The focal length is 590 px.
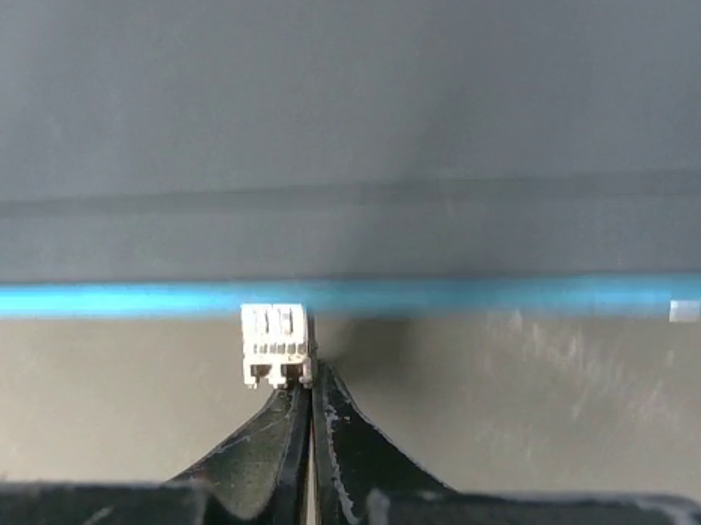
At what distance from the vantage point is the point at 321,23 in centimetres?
10.0

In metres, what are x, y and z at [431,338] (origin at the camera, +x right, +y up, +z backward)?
(0.020, -0.019, -0.147)

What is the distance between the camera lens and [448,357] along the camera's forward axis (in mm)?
147

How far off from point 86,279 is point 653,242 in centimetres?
10.1

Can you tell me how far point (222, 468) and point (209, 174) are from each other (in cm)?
5.2

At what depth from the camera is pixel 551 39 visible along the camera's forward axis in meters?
0.10

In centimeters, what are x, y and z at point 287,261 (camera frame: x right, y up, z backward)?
(-1.1, 0.0, -10.5)

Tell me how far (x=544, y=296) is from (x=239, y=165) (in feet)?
0.19

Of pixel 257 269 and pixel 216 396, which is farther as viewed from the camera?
pixel 216 396

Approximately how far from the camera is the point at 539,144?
0.10 metres

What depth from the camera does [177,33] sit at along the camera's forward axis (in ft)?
0.34

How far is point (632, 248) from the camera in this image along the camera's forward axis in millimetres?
99

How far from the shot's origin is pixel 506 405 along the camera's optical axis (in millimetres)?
146

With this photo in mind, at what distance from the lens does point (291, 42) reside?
0.331 feet

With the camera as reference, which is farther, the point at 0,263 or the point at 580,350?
the point at 580,350

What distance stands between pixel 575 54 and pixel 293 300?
6.2cm

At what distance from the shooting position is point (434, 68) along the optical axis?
0.10 m

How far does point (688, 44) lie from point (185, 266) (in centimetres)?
9.1

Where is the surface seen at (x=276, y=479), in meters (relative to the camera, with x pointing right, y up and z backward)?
(-0.010, -0.029, -0.076)

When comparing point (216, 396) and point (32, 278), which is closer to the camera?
point (32, 278)

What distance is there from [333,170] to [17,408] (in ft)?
0.41
